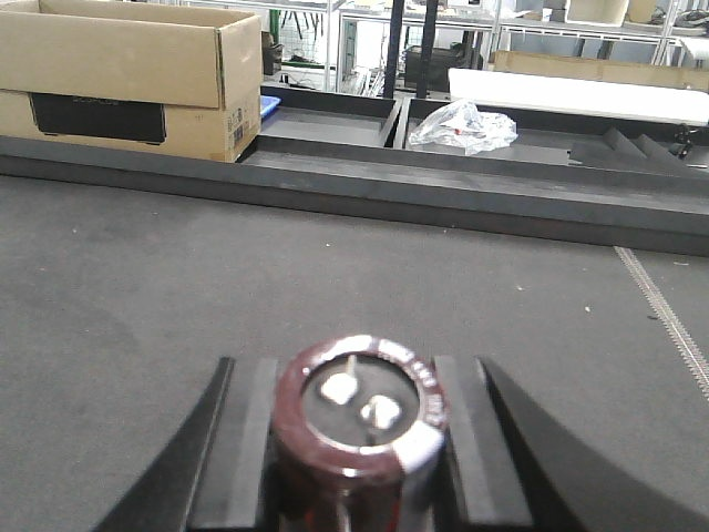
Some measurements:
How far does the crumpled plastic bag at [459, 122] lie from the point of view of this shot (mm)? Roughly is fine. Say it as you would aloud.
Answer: one thousand six hundred thirty-seven millimetres
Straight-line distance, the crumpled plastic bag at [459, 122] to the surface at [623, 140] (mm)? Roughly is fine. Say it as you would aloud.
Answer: five hundred forty-one millimetres
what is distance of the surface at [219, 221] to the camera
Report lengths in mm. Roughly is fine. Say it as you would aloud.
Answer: nine hundred thirty-eight millimetres
